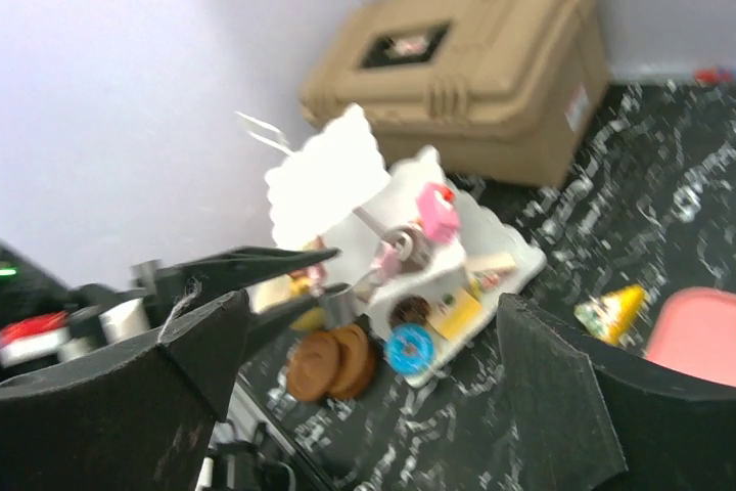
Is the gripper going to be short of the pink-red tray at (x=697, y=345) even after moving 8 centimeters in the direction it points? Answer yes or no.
yes
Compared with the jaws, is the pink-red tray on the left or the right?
right
